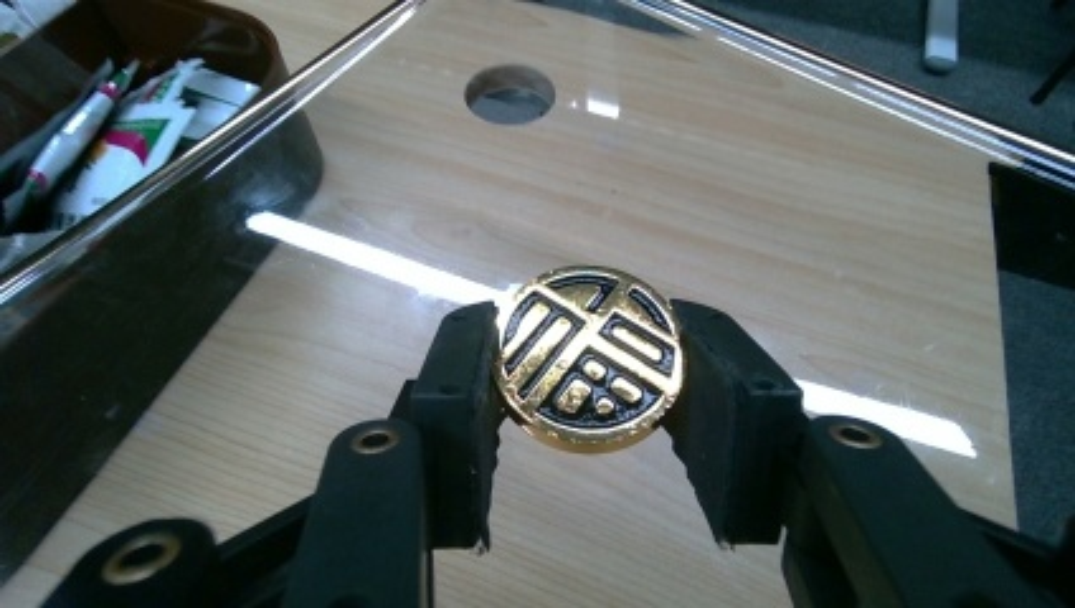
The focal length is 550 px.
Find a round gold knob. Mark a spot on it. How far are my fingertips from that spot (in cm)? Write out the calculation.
Where the fingertips would meet: at (580, 335), depth ≈ 11.2 cm
Round gold knob: at (586, 373), depth ≈ 8.4 cm
Forward = object depth - fingertip depth = 8.4 - 11.2 = -2.8 cm
Right of the fingertips ≈ -0.1 cm
Down from the fingertips ≈ 0.4 cm
Total distance = √(forward² + right² + down²) = √((-2.8)² + (-0.1)² + 0.4²) = 2.8 cm
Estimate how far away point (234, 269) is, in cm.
22.9
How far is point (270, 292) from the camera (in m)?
0.24
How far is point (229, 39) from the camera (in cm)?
24.5
